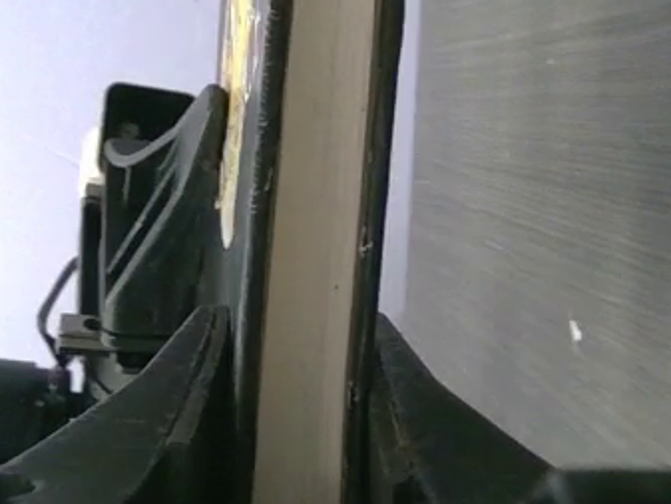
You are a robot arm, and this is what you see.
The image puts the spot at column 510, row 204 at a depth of 46 cm.
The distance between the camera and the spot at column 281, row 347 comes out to 10 cm.
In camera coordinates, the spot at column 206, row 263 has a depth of 24 cm.
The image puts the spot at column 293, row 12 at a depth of 10 cm.
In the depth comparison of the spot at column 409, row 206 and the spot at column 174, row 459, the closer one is the spot at column 174, row 459.
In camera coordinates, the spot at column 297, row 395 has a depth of 10 cm.
